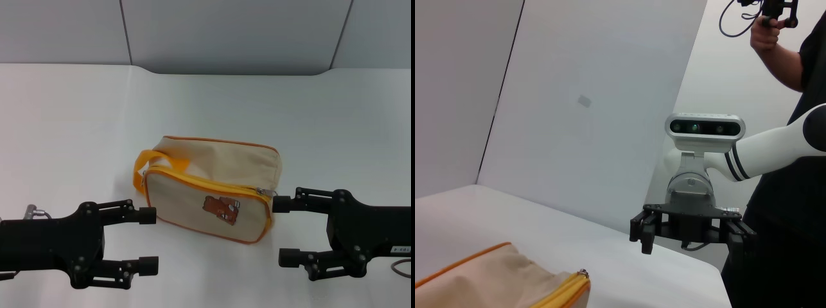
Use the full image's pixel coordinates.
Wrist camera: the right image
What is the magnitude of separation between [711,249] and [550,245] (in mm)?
1090

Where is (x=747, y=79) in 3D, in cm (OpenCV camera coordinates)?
(51.4, -30.1, 154.4)

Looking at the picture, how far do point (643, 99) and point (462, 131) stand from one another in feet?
1.279

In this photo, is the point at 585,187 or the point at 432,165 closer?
the point at 432,165

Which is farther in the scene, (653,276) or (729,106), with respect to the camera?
(729,106)

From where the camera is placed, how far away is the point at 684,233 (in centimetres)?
43.6

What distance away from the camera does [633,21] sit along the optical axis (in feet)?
2.842

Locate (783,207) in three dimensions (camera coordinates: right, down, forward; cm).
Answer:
(36.5, 11.3, 85.9)

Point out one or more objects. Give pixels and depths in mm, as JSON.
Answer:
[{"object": "person", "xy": [782, 208], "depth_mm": 862}]

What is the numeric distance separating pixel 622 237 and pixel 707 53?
0.973 m

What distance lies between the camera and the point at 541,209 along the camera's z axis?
0.882 meters

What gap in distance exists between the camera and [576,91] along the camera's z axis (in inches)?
35.19

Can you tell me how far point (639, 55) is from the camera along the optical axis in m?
0.871

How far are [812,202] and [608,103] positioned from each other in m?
0.478

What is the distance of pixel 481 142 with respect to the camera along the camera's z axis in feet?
2.938

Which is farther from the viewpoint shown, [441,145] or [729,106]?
[729,106]

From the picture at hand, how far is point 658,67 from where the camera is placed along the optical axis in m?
0.870

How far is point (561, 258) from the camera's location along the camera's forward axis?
65.6 cm
